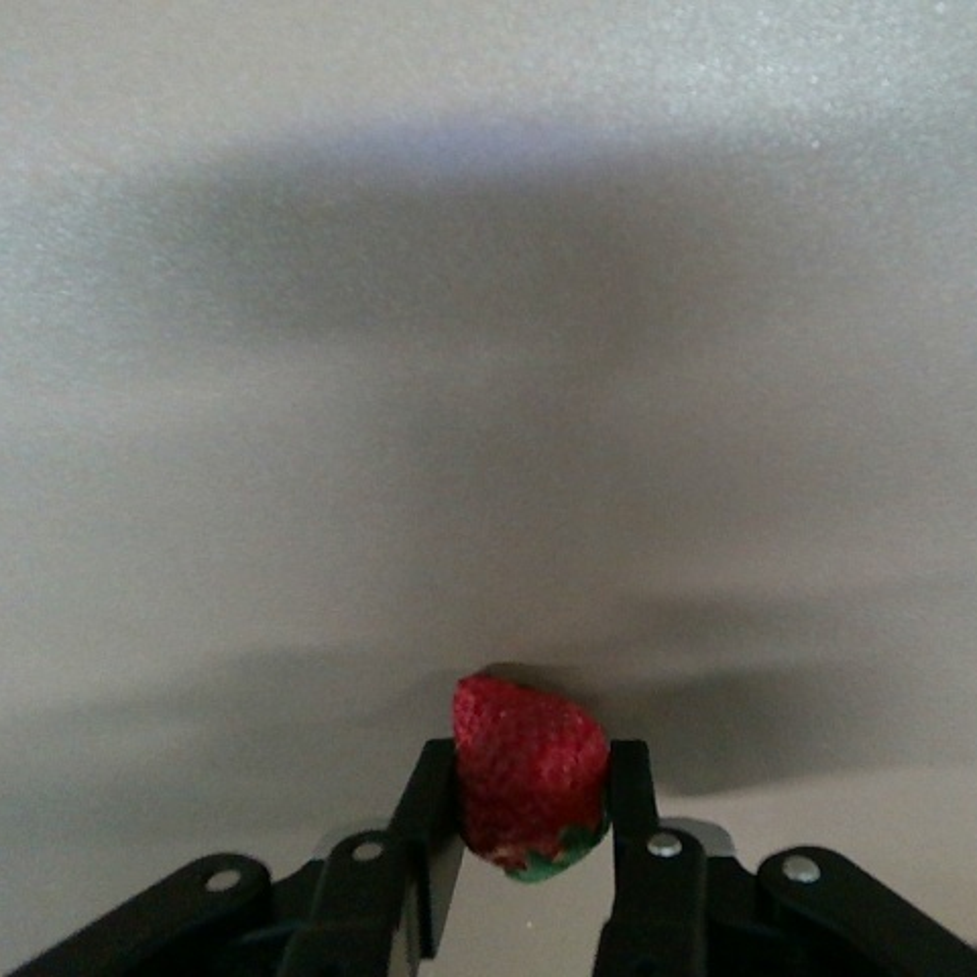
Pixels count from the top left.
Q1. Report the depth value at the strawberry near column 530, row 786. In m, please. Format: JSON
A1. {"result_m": 0.140}

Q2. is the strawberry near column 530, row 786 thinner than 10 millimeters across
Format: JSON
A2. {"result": false}

